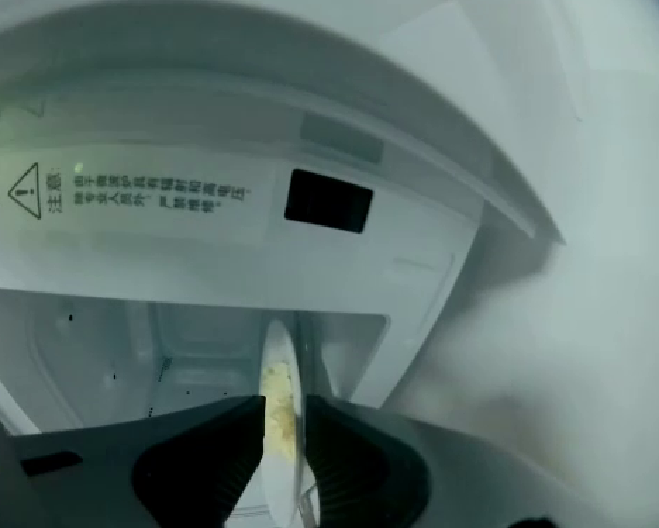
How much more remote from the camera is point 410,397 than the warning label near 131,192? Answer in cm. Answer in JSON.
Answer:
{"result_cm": 8}
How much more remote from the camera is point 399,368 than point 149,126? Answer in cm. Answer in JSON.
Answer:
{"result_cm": 7}
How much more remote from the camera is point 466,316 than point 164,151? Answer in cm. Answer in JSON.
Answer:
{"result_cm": 6}
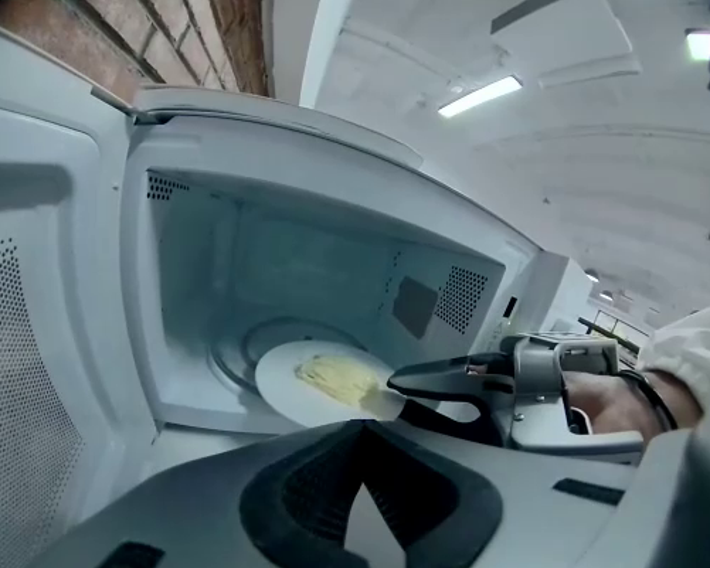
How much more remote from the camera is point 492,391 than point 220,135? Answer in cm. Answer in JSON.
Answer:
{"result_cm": 3}
